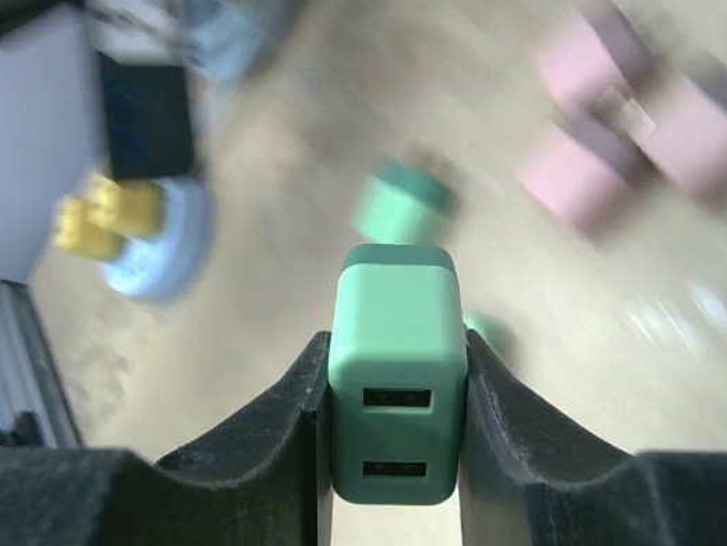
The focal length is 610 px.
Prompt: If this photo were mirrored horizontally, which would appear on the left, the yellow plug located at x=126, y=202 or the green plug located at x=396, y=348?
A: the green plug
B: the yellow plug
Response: A

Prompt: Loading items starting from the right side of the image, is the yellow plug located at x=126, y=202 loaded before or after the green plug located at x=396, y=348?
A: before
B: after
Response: B

